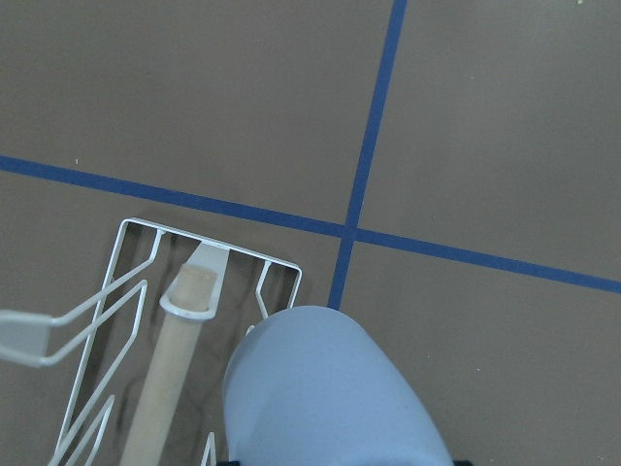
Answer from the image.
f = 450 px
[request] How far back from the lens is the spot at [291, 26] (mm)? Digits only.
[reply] 323
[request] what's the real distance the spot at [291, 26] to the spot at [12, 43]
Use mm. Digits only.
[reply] 190
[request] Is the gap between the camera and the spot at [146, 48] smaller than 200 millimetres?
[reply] no
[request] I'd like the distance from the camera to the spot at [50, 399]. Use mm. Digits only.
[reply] 331
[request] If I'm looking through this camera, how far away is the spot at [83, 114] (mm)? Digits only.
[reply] 312
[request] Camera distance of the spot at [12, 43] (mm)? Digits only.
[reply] 302
